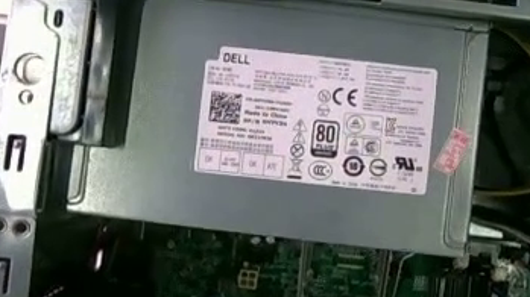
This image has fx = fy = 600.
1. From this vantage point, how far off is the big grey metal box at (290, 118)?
Its depth is about 0.201 meters.
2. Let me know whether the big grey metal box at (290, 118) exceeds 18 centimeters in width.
No
